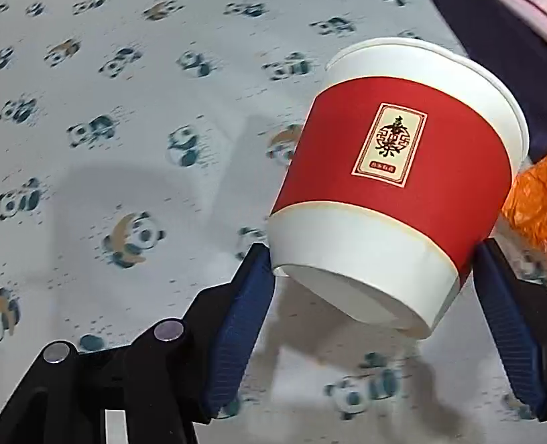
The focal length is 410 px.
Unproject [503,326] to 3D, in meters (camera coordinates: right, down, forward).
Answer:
(0.052, 0.027, 0.085)

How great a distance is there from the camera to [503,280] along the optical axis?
88 millimetres

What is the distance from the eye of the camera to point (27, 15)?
0.345 meters

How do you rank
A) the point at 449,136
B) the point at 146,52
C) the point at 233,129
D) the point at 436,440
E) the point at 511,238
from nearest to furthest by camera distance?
the point at 449,136, the point at 436,440, the point at 511,238, the point at 233,129, the point at 146,52

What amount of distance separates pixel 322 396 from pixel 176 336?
0.423 ft

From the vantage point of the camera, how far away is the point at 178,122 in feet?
0.888

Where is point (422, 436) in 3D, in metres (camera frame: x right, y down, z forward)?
(0.065, 0.110, 0.175)

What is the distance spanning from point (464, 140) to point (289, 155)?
0.526ft

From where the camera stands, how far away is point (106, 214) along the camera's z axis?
0.234 meters

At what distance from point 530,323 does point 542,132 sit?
62.7cm

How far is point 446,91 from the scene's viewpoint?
110mm

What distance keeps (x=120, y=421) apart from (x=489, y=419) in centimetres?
18.1

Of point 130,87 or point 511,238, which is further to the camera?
point 130,87

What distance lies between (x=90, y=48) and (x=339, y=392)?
1.051 feet

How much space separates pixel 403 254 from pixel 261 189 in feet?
0.512

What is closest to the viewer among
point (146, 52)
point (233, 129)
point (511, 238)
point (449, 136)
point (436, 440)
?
point (449, 136)

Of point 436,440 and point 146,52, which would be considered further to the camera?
point 146,52

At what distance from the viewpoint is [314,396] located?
0.188 metres

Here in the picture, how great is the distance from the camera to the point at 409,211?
0.098m

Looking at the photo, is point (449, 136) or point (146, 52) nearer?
point (449, 136)

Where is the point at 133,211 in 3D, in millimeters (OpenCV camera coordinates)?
(-83, -3, 236)

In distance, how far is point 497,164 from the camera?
0.358 ft

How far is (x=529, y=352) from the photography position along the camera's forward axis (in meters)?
0.068
